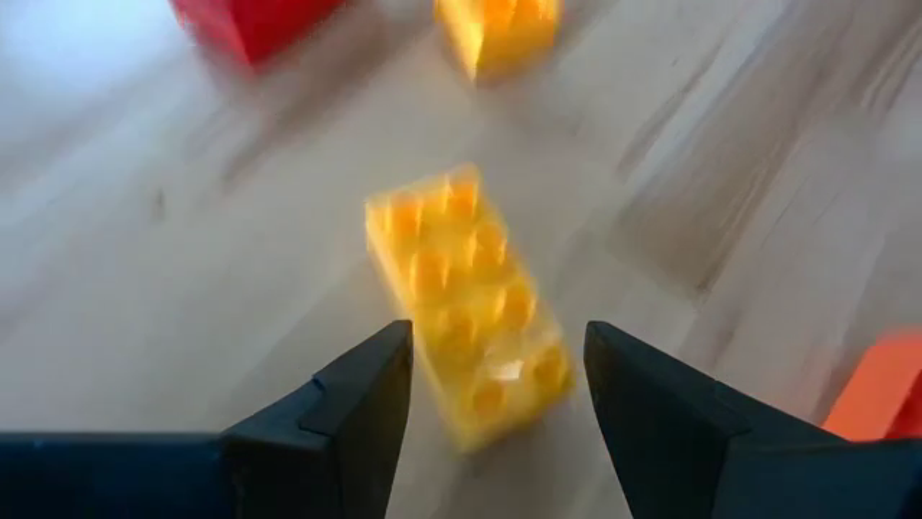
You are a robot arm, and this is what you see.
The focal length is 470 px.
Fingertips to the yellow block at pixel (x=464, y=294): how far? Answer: about 1.7 centimeters
